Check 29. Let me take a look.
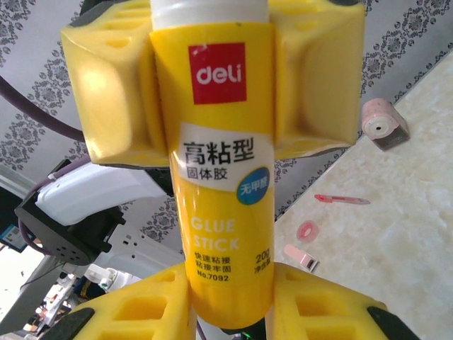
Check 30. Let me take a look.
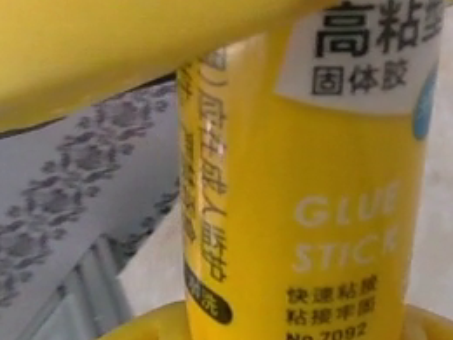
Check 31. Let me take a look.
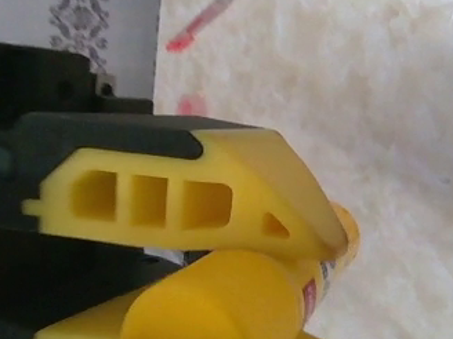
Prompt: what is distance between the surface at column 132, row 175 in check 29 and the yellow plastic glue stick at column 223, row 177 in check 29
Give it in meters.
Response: 0.224

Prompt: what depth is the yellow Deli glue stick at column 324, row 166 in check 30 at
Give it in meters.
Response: 0.059

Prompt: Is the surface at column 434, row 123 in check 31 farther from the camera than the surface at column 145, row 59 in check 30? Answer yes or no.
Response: yes

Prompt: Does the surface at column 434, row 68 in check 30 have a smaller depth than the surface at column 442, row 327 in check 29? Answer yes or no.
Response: yes

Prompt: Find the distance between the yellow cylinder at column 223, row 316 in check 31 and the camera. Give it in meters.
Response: 0.090

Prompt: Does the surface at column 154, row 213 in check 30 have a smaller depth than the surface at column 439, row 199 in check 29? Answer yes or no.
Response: no

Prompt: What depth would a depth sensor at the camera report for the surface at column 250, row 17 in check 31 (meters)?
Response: 0.470

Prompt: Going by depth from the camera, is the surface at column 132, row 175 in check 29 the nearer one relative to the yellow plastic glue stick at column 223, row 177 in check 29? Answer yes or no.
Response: no

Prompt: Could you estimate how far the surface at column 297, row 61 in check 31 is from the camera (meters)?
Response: 0.417

